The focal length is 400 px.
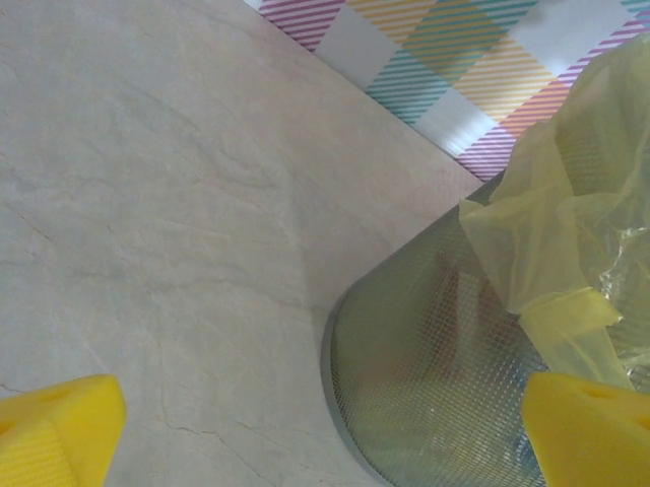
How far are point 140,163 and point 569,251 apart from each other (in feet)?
1.068

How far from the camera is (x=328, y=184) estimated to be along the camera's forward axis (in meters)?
0.447

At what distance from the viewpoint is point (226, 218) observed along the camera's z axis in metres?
0.364

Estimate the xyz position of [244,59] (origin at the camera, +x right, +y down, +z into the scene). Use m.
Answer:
(-0.088, -0.217, 0.464)

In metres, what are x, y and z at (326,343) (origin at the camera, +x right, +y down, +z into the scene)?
(0.007, 0.088, 0.354)

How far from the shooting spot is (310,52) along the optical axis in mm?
536

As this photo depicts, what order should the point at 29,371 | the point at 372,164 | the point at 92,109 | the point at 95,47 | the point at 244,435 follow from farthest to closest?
the point at 372,164 → the point at 95,47 → the point at 92,109 → the point at 244,435 → the point at 29,371

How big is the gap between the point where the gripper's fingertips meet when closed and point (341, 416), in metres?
0.253

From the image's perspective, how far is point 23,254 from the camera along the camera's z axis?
272 millimetres

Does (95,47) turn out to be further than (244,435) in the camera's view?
Yes

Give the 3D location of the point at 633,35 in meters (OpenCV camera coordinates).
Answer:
(0.343, -0.229, 0.432)

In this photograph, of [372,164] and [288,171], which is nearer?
[288,171]

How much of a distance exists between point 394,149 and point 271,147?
189 mm

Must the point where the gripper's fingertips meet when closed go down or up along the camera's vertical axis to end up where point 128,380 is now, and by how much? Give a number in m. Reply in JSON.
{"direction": "down", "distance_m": 0.058}

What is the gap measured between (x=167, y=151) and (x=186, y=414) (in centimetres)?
22.5

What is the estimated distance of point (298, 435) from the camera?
0.313 metres

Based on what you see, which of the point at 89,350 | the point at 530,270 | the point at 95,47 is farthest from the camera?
the point at 95,47

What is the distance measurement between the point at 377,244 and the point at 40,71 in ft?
1.157

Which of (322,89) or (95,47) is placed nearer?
(95,47)

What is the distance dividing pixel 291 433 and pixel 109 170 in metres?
0.259

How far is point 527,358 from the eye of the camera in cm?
18.3

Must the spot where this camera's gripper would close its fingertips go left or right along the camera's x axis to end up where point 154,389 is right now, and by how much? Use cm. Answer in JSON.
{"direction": "left", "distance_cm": 11.6}

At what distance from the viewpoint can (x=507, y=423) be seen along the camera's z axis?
197 mm

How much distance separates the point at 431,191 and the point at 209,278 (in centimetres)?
33.5

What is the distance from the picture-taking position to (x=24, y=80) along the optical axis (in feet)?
1.061

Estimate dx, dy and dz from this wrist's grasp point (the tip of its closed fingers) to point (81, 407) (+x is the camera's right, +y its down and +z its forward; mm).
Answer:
(-47, -3, -15)

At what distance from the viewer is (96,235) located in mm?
301
